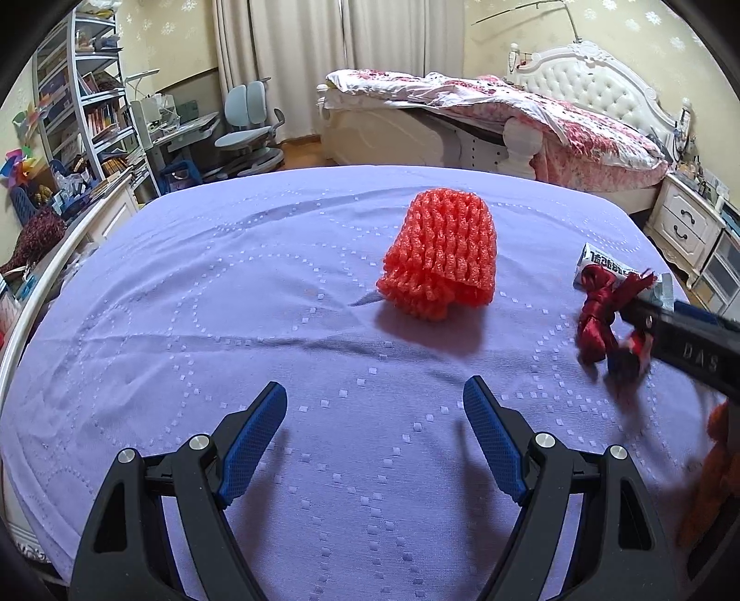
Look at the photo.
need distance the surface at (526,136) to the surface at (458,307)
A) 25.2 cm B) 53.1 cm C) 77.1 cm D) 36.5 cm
B) 53.1 cm
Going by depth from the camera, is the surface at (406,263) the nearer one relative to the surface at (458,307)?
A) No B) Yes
B) Yes
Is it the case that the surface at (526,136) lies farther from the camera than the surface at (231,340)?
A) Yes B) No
A) Yes
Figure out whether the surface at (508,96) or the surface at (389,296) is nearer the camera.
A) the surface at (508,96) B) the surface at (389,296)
B) the surface at (389,296)
